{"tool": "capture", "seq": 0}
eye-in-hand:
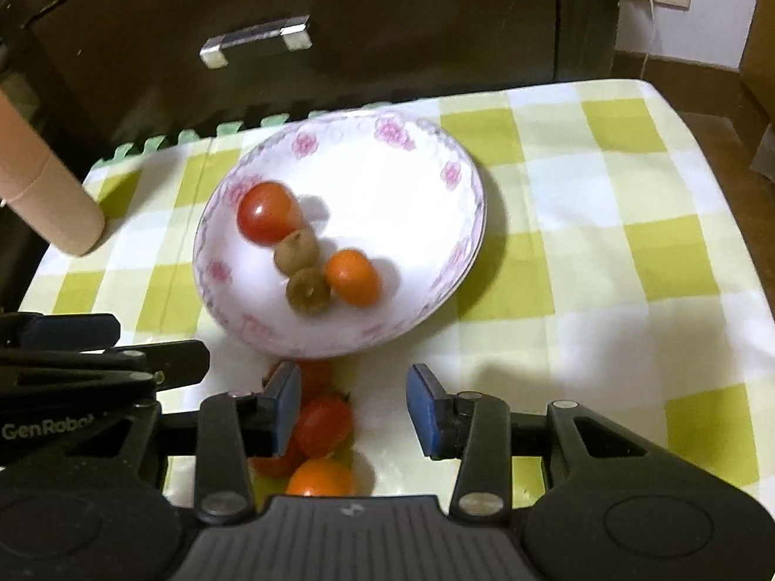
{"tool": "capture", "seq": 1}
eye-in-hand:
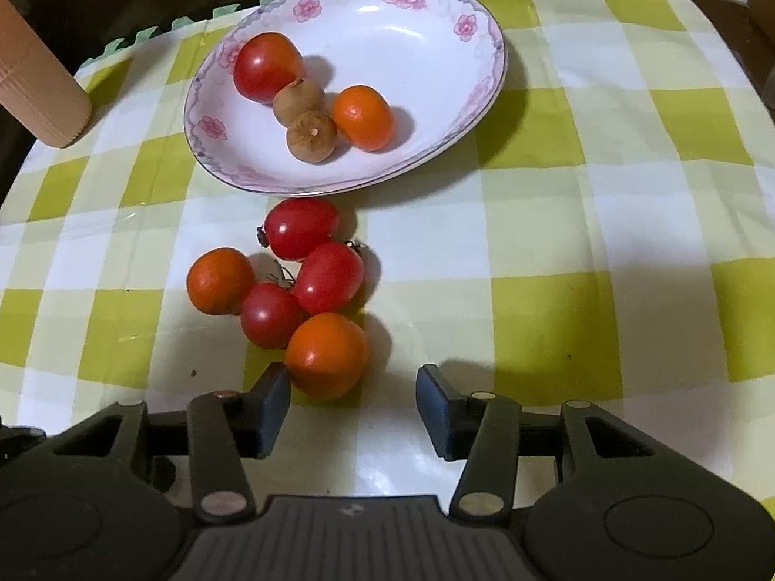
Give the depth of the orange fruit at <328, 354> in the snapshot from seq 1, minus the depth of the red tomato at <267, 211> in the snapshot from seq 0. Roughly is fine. -4 in
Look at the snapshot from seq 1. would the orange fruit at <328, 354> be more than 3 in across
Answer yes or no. no
